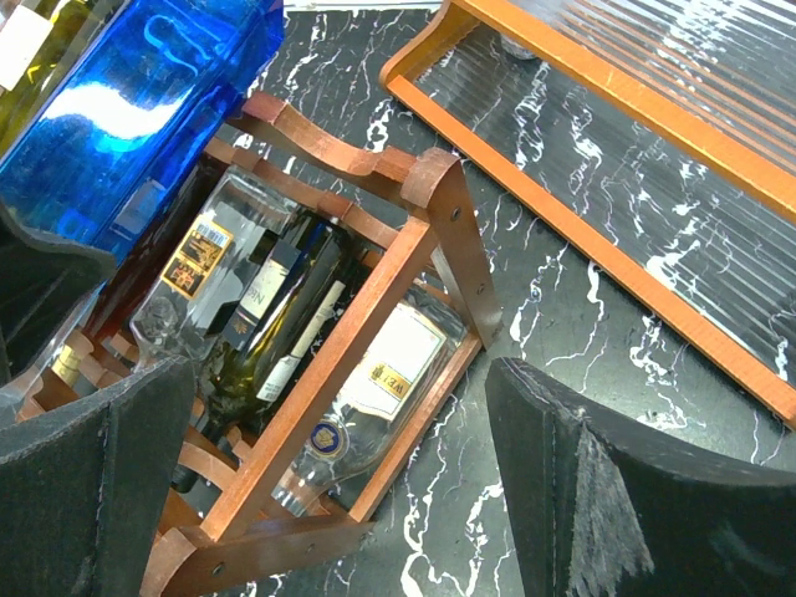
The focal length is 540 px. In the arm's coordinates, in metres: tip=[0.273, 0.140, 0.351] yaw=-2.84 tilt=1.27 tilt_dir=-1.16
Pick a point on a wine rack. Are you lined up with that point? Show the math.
Wine rack: at (249, 541)
Spot straight below the gripper: (487, 468)
Offset right in the image ~ -0.091 m
Offset up in the image ~ -0.048 m
Image right, in the arm's axes = (cos(yaw), sin(yaw)) = (cos(-2.84), sin(-2.84)) = (-0.955, -0.297)
Image up, in the arm's axes = (-sin(yaw), cos(yaw)) = (0.297, -0.955)
Move = offset right * image right + offset up * image up = -0.091 * (-0.955, -0.297) + (-0.048) * (0.297, -0.955) = (0.073, 0.073) m
Goal = tip + move = (0.273, 0.140) + (0.073, 0.073) = (0.346, 0.213) m
Distance to move = sqrt(0.073**2 + 0.073**2) = 0.103 m
Lined up (within 0.02 m)? 0.103 >= 0.02, so no
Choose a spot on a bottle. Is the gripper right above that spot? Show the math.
Bottle: at (95, 168)
Spot straight below the gripper: (487, 468)
Offset right in the image ~ -0.148 m
Offset up in the image ~ 0.127 m
Image right, in the arm's axes = (cos(yaw), sin(yaw)) = (cos(-2.84), sin(-2.84)) = (-0.955, -0.297)
Image up, in the arm's axes = (-sin(yaw), cos(yaw)) = (0.297, -0.955)
Move = offset right * image right + offset up * image up = -0.148 * (-0.955, -0.297) + 0.127 * (0.297, -0.955) = (0.179, -0.077) m
Goal = tip + move = (0.273, 0.140) + (0.179, -0.077) = (0.452, 0.063) m
Distance to move = sqrt(0.179**2 + (-0.077)**2) = 0.195 m
Lined up (within 0.02 m)? 0.195 >= 0.02, so no
